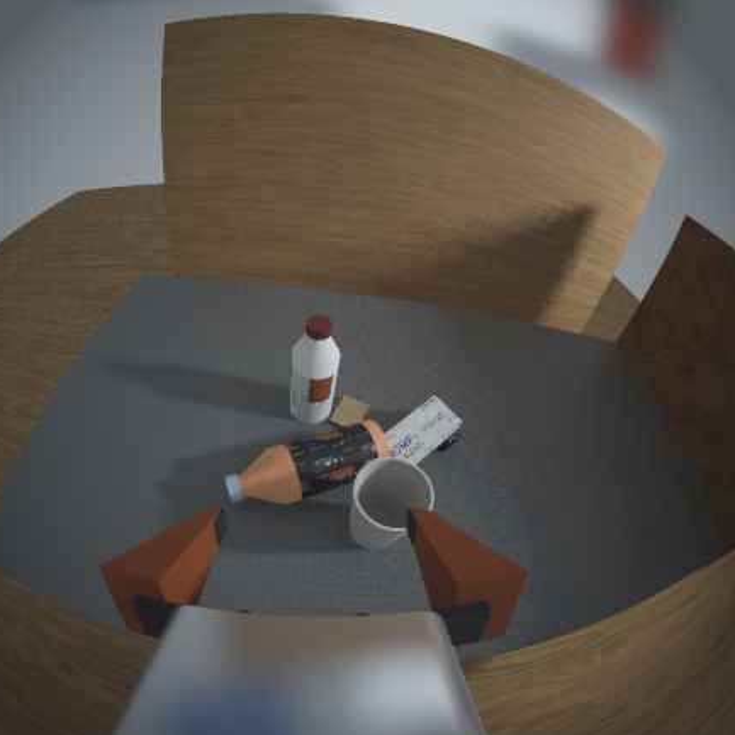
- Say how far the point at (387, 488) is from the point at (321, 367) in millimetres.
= 156
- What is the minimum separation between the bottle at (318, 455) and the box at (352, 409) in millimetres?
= 16
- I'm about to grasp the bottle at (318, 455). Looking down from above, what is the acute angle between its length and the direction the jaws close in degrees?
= 23
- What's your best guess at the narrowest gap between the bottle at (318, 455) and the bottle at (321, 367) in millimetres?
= 44
